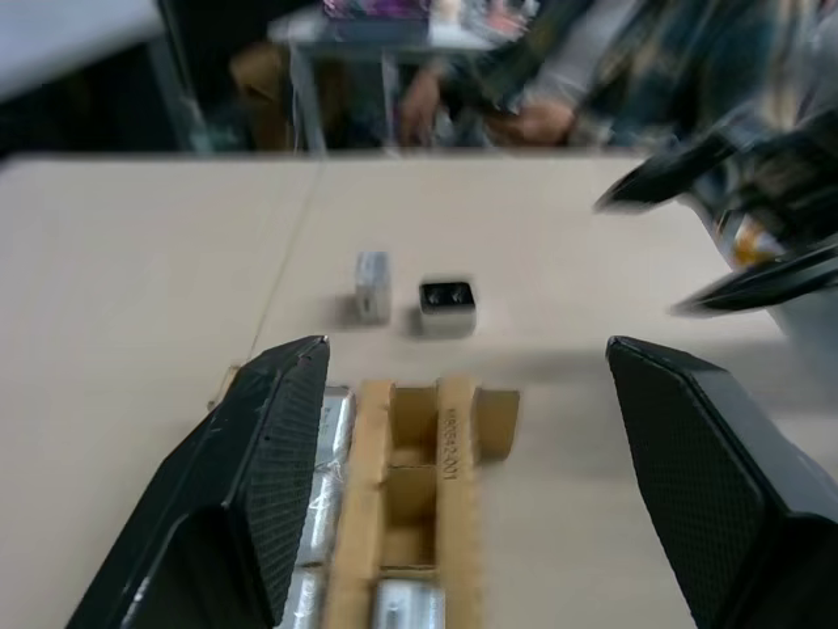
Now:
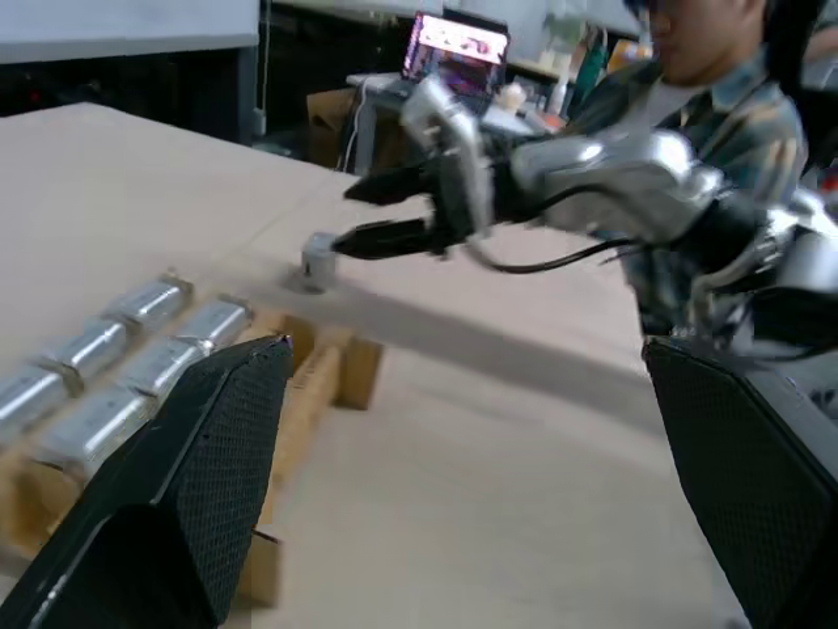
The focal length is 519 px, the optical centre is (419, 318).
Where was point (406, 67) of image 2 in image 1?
[329, 6]
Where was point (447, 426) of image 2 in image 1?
[599, 448]
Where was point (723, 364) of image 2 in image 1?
on the gripper
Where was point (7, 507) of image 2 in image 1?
out of view
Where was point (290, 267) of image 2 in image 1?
[337, 301]
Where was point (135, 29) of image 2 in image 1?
[29, 51]
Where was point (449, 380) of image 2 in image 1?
[572, 388]
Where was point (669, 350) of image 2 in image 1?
on the gripper
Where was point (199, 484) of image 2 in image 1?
on the gripper
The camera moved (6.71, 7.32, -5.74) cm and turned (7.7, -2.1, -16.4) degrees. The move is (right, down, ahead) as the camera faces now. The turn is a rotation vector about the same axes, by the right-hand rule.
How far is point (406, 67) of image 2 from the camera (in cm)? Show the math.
Match in image 1: (329, 6)
Lens distortion: small
Corrected for the turn = (329, 6) rotated by (-7.7, 2.1, 16.4) degrees = (429, 85)
Parallax in x = 429 - 406 = 23 px
Pixels from centre = 429 - 419 = 10 px
Depth = (focal length * move right - pixels from centre * move ahead) / parallax = (519 * 6.71 - 10 * (-5.74)) / 23 = (3482.49 - (-57.4)) / 23 = 3539.89 / 23 = 153.9 cm
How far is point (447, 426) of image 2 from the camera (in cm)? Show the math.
Match in image 1: (599, 448)
Lens distortion: small
Corrected for the turn = (599, 448) rotated by (-7.7, 2.1, 16.4) degrees = (573, 579)
Parallax in y = 579 - 426 = 153 px
Pixels from centre = 579 - 318 = 261 px
Depth = (focal length * move down - pixels from centre * move ahead) / parallax = (519 * 7.32 - 261 * (-5.74)) / 153 = (3799.08 - (-1498.14)) / 153 = 5297.22 / 153 = 34.6 cm
